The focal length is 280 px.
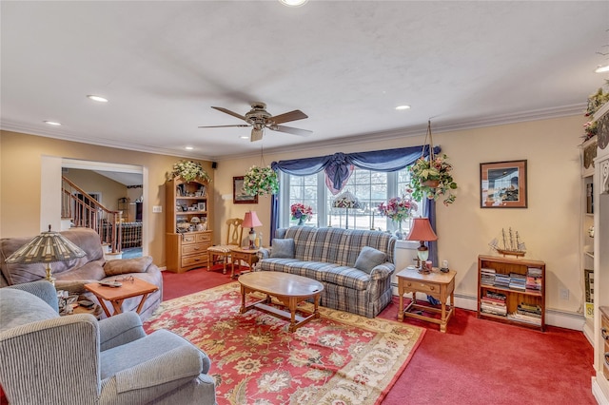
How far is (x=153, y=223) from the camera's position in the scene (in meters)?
5.62

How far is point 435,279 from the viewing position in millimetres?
3148

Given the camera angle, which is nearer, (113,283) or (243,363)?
(243,363)

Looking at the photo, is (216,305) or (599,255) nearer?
(599,255)

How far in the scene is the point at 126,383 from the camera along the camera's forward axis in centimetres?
129

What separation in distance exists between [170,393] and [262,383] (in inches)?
35.1

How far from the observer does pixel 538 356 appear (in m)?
2.53

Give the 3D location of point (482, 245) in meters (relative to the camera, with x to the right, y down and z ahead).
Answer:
(2.31, 0.56, 3.56)

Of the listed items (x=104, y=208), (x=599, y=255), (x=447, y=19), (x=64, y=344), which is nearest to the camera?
(x=64, y=344)

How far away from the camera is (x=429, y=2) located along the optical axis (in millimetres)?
1476

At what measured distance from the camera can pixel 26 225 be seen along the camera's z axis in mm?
4035

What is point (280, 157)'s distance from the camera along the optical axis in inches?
220

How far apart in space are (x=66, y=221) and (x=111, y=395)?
4.96 metres

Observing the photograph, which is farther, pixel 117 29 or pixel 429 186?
pixel 429 186

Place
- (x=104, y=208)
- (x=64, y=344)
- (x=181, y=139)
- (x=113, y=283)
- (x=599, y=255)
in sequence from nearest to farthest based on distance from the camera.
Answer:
(x=64, y=344) < (x=599, y=255) < (x=113, y=283) < (x=181, y=139) < (x=104, y=208)

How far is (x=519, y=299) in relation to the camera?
3.30 m

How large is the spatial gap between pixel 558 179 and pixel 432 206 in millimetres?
1351

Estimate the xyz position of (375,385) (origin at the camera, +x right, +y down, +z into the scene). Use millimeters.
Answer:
(544, 1406, 2113)

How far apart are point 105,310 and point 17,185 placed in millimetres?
2776

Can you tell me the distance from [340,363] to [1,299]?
2.30m

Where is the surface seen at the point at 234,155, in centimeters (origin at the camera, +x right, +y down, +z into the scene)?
(-160, -108, 629)

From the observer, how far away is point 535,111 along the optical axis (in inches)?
125

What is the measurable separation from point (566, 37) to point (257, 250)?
4.62m
